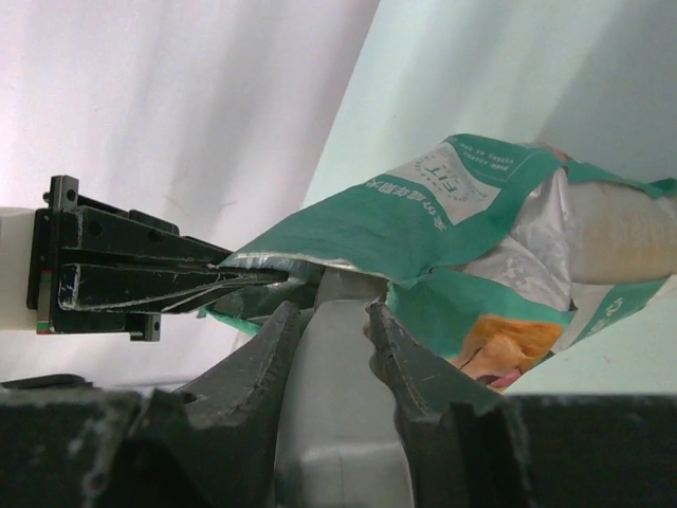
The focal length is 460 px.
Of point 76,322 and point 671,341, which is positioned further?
point 671,341

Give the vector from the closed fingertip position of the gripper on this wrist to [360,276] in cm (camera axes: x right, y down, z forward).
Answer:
(1.0, -0.9, 4.3)

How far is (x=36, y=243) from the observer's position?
21.2cm

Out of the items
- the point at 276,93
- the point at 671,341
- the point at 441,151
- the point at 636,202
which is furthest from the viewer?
the point at 276,93

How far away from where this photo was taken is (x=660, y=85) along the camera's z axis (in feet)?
1.331

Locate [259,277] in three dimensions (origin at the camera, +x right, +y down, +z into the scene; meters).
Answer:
(-0.047, 0.014, 0.271)

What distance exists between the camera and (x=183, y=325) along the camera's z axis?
0.901m

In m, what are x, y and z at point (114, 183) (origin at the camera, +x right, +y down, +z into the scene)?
(-0.341, -0.107, 0.690)

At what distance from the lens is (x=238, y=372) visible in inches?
3.49

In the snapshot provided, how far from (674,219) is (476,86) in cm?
29.0

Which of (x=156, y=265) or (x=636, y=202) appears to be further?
(x=636, y=202)

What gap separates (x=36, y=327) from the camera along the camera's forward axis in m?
0.214

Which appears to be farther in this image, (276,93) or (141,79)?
(276,93)

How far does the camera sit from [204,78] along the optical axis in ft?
2.255

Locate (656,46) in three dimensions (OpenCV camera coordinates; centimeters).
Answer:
(28.9, -18.9, 41.1)

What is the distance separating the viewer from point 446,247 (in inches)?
9.11

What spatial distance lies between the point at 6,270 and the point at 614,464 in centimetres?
23.8

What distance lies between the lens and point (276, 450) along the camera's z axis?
8.4cm

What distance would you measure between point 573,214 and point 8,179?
684 millimetres

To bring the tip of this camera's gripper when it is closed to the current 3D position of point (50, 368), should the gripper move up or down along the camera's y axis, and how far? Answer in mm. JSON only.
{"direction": "down", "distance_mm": 184}

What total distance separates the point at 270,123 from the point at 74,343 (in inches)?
20.32

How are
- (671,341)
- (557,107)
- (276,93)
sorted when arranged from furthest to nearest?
(276,93), (557,107), (671,341)

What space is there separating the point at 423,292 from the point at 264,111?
637 mm

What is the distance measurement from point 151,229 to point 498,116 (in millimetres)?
431

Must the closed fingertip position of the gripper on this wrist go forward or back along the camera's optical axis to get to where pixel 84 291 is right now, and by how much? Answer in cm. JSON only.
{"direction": "forward", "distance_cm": 7.3}

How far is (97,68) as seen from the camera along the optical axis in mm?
606

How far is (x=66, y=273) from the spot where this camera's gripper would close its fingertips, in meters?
0.148
